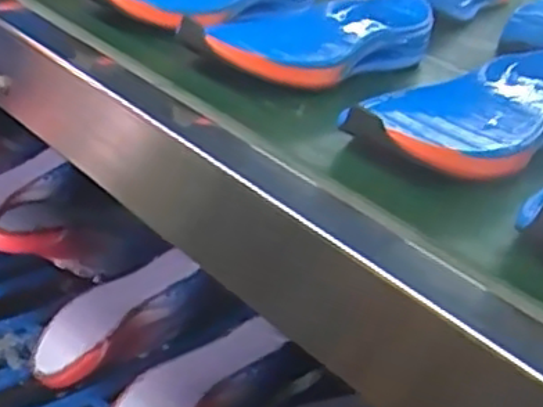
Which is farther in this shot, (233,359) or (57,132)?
(233,359)

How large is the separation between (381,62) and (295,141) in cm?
18.4

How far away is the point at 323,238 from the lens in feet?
1.404

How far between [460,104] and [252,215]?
19.3cm

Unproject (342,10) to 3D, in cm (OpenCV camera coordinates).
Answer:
(6.3, -17.0, 69.0)

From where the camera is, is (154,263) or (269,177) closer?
(269,177)

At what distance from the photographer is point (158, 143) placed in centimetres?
51.0

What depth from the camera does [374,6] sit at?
716mm

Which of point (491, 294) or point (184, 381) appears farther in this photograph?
point (184, 381)

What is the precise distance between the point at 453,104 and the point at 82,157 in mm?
271

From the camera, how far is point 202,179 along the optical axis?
490mm

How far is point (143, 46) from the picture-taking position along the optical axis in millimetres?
627

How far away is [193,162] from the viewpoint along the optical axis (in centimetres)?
49.4

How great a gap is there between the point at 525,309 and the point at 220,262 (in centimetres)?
18.2

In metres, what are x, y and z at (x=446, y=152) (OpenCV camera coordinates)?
(0.107, -0.031, 0.490)

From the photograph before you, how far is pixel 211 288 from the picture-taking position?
921mm

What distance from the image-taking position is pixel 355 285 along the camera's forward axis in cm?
41.9

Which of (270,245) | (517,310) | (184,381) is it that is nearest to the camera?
(517,310)

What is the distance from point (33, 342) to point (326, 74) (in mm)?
501

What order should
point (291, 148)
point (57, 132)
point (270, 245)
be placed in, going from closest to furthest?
point (270, 245), point (291, 148), point (57, 132)

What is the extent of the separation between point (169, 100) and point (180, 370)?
1.210 ft

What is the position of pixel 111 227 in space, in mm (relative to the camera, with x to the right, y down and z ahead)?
(-205, 31, 997)

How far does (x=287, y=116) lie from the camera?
0.557 metres
